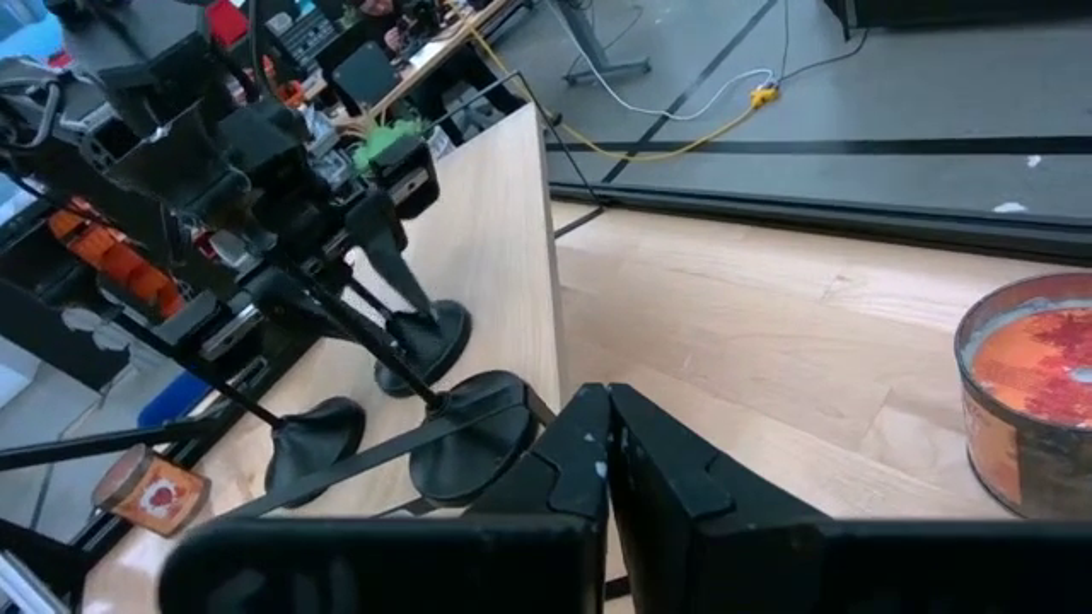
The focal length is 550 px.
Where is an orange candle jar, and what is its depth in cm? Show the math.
Position in the image: (149, 492)
Endpoints: (110, 470), (194, 514)
Span in pixels = √((194 − 110)² + (514 − 470)²) = 95 px
True span ≈ 10.6 cm
Depth = focal length × true span ÷ span in pixels = 550 × 10.6 ÷ 95 = 61.4 cm
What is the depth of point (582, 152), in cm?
280.8
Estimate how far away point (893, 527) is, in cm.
3.5
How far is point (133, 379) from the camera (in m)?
3.69
